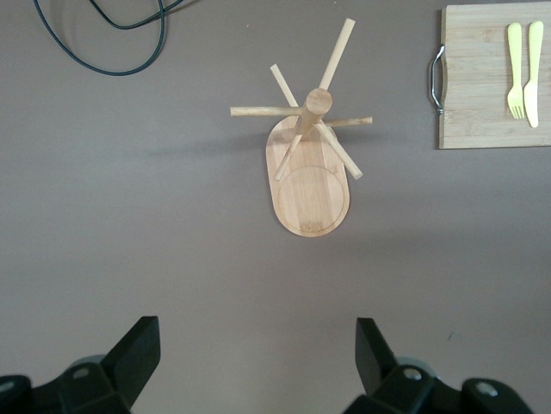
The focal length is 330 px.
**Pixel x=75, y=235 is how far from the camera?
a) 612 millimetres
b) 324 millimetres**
a) 612 millimetres

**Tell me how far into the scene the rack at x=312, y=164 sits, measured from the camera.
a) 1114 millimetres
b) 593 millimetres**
b) 593 millimetres

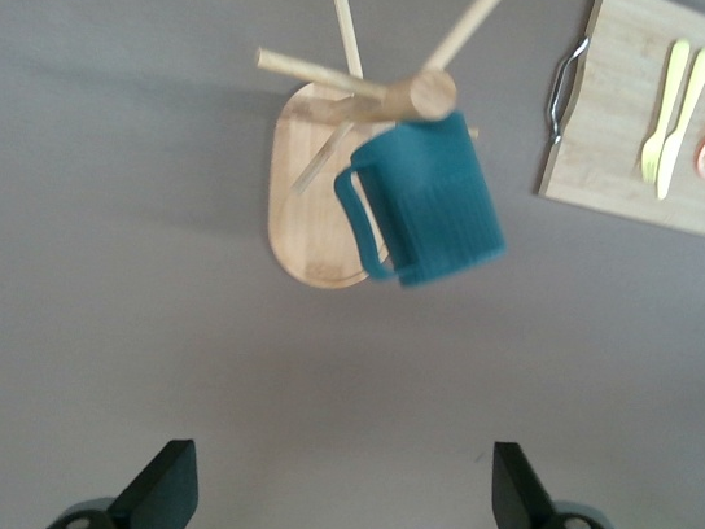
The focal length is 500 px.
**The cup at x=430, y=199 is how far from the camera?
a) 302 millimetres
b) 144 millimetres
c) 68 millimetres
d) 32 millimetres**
a) 302 millimetres

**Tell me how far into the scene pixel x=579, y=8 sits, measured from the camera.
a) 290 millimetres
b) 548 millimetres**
b) 548 millimetres

